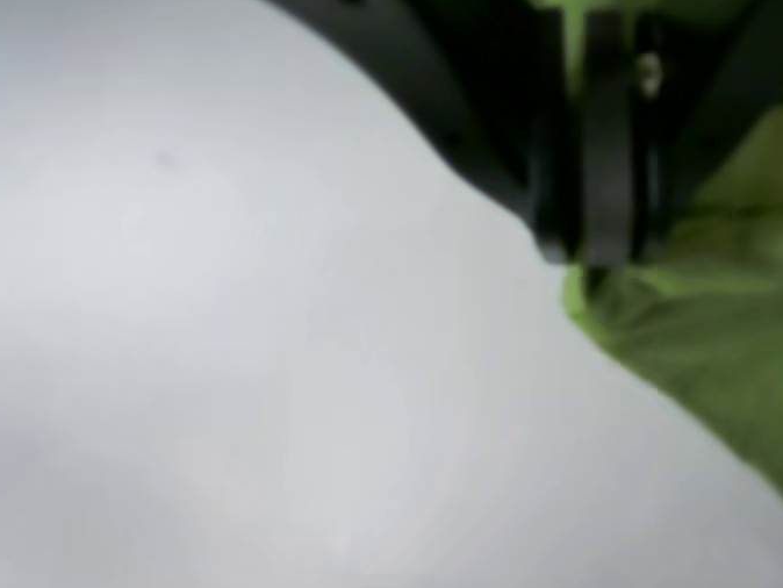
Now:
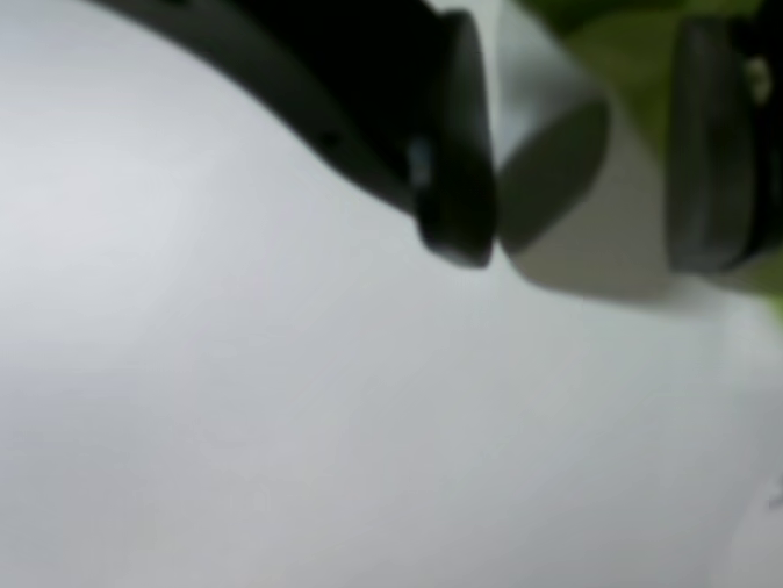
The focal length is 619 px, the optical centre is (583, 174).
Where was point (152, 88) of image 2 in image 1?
[424, 281]
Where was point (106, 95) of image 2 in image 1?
[393, 294]
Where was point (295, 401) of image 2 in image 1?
[594, 473]
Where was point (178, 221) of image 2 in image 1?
[476, 372]
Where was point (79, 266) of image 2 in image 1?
[422, 419]
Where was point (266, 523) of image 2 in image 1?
[601, 550]
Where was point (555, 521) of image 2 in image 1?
out of view
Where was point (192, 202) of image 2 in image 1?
[481, 357]
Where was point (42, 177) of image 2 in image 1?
[371, 364]
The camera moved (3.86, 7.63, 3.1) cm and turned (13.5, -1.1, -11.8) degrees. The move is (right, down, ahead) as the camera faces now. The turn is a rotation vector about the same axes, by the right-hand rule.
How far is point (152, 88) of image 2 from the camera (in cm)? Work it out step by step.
In image 1: (424, 281)
Lens distortion: too large to triangulate
Depth by eye ≈ 13.0 cm
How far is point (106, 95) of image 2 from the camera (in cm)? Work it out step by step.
In image 1: (393, 294)
Lens distortion: too large to triangulate
Depth by eye ≈ 12.9 cm
